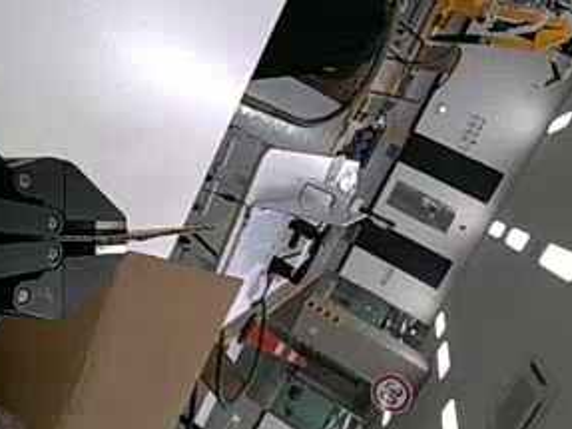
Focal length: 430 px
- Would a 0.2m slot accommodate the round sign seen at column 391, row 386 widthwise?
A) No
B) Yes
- A)
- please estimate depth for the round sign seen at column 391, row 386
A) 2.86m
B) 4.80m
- B)
